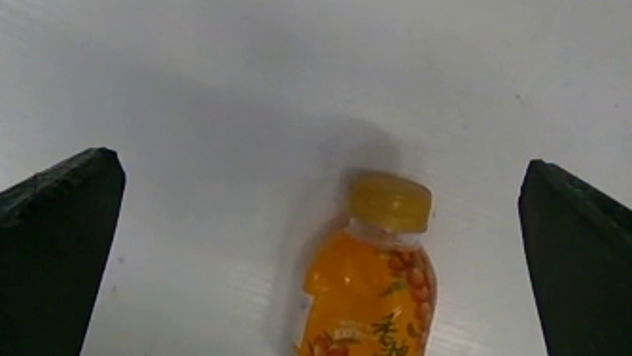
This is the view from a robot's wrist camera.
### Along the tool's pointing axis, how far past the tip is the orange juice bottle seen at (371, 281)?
Around 6.4 cm to go.

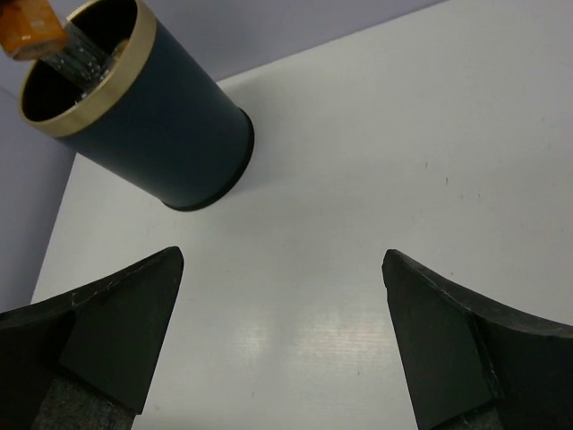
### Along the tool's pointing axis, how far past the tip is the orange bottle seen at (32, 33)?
Around 28.5 cm to go.

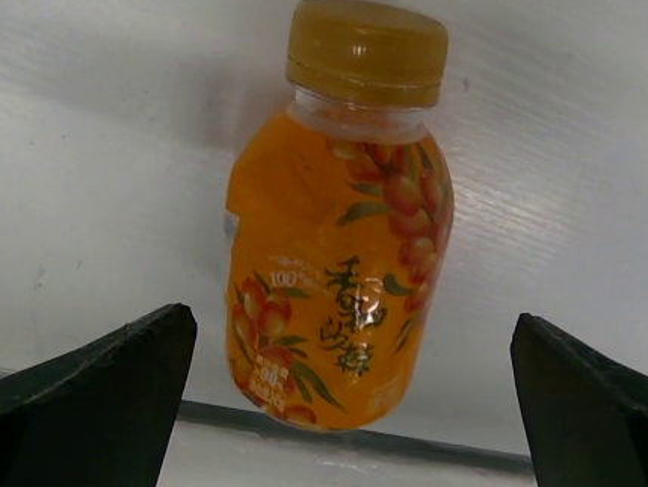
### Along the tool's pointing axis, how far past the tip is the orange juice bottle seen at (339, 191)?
Around 2.1 cm to go.

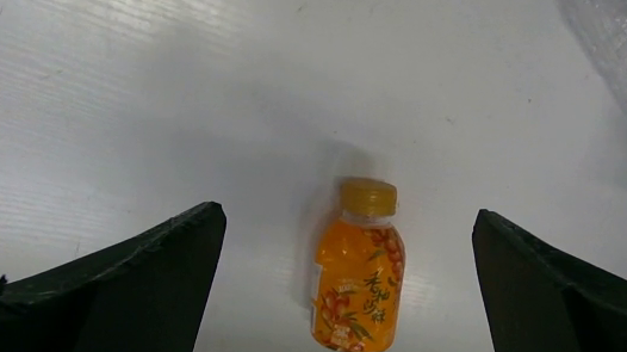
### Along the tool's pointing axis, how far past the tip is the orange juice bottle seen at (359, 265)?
Around 6.4 cm to go.

